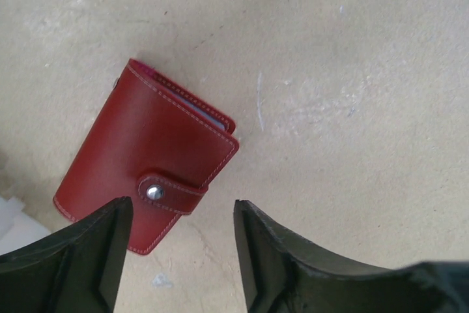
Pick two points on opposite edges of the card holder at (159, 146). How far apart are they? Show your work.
Actual size ~ 7.6 cm
Opposite edges: (89, 132), (202, 195)
Size in pixels = sqrt((202 - 89)**2 + (195 - 132)**2) = 129 px
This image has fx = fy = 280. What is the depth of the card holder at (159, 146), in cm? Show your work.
Distance = focal length * actual size / size in pixels = 280 * 7.6 / 129 = 16.5 cm
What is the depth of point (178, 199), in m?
0.168
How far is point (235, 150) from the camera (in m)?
0.161
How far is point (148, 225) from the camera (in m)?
0.181
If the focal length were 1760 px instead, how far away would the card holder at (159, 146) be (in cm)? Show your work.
Distance = focal length * actual size / size in pixels = 1760 * 7.6 / 129 = 103.7 cm
